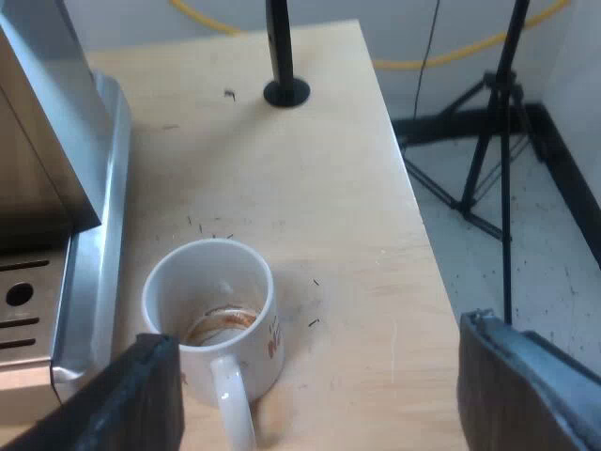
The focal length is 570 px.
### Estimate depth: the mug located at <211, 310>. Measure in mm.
The camera is 434 mm from the mug located at <211, 310>.

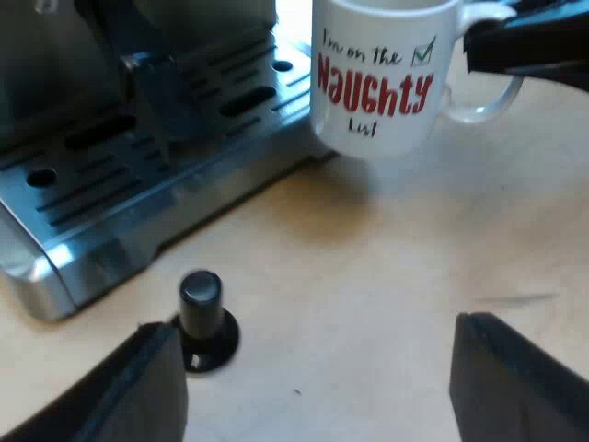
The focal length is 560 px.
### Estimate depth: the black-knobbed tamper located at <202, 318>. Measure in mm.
The camera is 320 mm from the black-knobbed tamper located at <202, 318>.

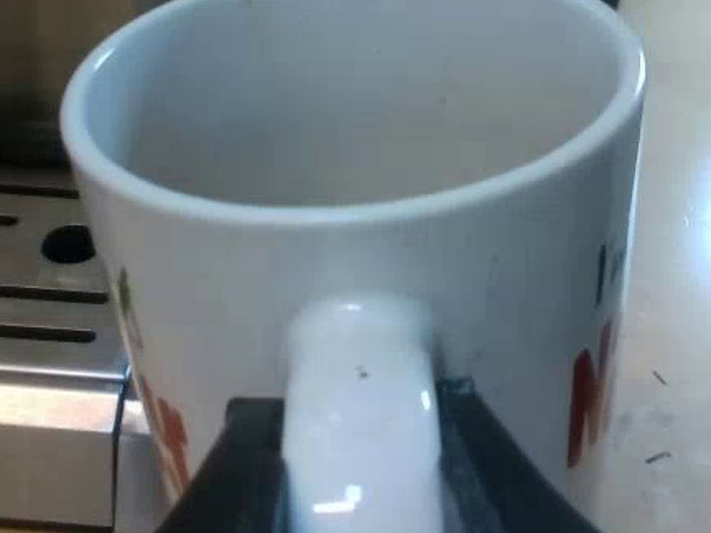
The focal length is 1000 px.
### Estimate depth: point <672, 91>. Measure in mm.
The camera is 527 mm from point <672, 91>.

